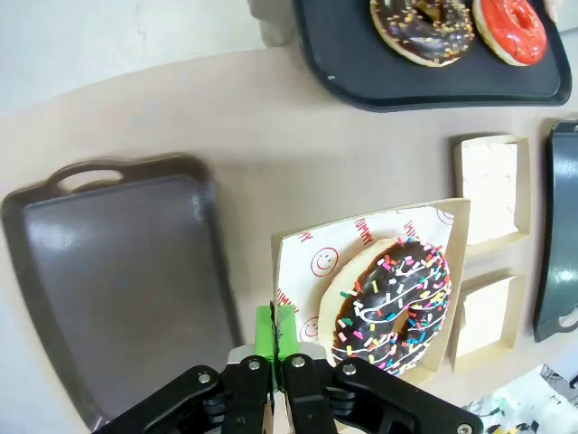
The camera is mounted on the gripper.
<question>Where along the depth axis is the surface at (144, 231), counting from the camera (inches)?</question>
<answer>It's 13.7 inches away.</answer>
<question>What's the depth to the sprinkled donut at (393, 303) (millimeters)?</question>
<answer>That's 155 millimeters.</answer>
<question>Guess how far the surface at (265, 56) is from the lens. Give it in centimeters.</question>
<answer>About 33.1 centimeters from the camera.</answer>
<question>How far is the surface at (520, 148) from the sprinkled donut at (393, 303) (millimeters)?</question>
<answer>Estimated: 416 millimeters.</answer>
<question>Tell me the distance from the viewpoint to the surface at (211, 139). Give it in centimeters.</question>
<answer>Looks like 34.2 centimeters.</answer>
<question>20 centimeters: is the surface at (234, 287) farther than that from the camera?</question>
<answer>Yes.</answer>
